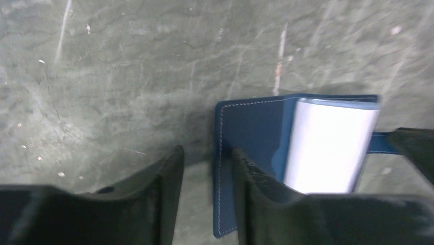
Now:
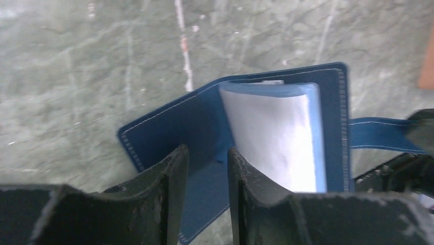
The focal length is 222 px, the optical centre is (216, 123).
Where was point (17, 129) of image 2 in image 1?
[142, 118]
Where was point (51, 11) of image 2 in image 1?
[193, 31]
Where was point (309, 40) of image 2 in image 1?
[377, 81]
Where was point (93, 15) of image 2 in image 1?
[221, 37]
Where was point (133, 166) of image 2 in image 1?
[213, 165]
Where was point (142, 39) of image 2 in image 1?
[249, 61]
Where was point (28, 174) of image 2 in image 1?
[138, 155]
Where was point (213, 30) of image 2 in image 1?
[303, 62]
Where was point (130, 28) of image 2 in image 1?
[243, 51]
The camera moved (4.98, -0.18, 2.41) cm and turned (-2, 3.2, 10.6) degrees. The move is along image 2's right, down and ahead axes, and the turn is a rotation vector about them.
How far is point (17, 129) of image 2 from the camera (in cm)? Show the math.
In image 1: (142, 118)
Lens distortion: small
With the camera's turn undone = (142, 118) rotated by (2, -3.2, -10.6) degrees = (128, 125)
Shift in x = 128 - 17 = 111 px
Pixels from centre = 128 - 216 = -88 px
Depth = (focal length × move right - pixels from centre × move ahead) / shift = (222 × 4.98 - (-88) × 2.41) / 111 = (1105.56 - (-212.08)) / 111 = 1317.64 / 111 = 11.9 cm
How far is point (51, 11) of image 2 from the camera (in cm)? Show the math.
In image 1: (193, 31)
Lens distortion: small
With the camera's turn undone = (193, 31) rotated by (2, -3.2, -10.6) degrees = (162, 28)
Shift in x = 162 - 51 = 111 px
Pixels from centre = 162 - 216 = -54 px
Depth = (focal length × move right - pixels from centre × move ahead) / shift = (222 × 4.98 - (-54) × 2.41) / 111 = (1105.56 - (-130.14)) / 111 = 1235.7 / 111 = 11.1 cm
